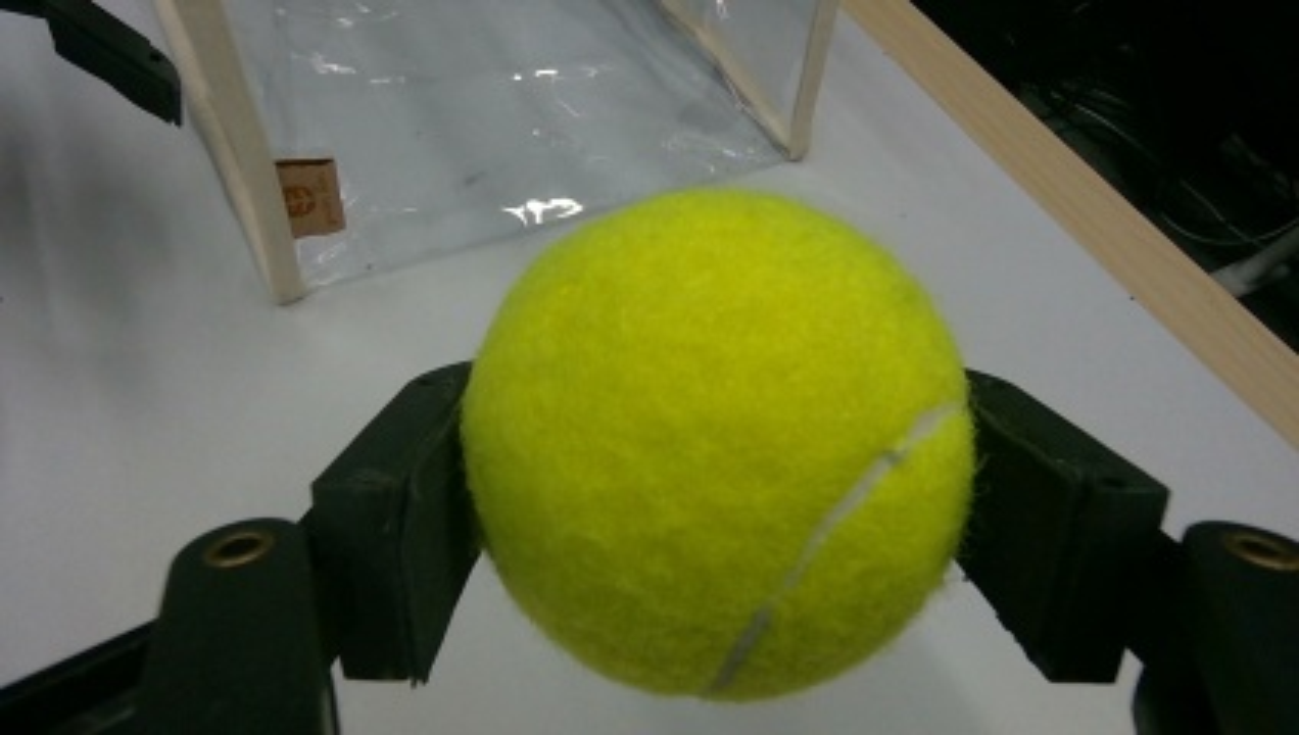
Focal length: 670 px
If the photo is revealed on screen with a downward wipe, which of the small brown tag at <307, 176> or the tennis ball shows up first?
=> The small brown tag.
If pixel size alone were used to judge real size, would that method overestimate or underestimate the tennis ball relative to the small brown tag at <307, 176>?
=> Overestimate.
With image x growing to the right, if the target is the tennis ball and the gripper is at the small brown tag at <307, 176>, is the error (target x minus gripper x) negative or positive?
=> Positive.
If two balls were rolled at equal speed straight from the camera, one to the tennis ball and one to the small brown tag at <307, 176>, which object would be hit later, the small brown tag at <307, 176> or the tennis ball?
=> The small brown tag.
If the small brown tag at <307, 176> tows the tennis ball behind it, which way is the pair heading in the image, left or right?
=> Left.
